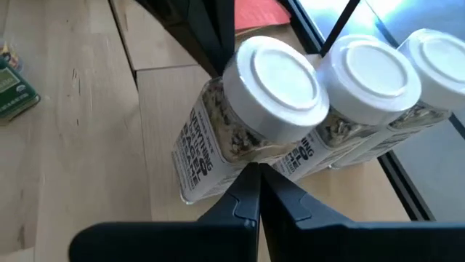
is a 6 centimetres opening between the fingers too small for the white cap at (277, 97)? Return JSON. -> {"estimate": false}
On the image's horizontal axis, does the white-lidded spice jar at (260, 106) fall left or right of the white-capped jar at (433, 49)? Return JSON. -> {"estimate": "left"}
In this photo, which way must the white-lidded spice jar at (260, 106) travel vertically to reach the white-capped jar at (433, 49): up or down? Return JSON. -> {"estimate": "up"}
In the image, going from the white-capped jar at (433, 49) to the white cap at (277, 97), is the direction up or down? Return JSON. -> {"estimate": "down"}
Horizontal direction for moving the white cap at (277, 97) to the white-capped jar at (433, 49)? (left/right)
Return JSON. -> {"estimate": "right"}
